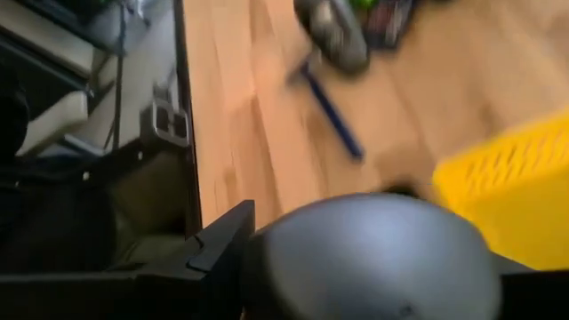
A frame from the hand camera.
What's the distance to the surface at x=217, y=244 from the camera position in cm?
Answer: ~6.9 centimeters
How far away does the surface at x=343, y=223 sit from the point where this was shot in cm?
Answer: ~6.3 centimeters
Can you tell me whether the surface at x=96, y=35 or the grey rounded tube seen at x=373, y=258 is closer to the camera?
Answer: The grey rounded tube seen at x=373, y=258
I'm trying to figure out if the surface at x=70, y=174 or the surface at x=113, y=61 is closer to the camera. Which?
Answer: The surface at x=70, y=174
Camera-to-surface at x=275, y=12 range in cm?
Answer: ~33.6 centimeters
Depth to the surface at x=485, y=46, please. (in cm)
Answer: ~20.9 centimeters
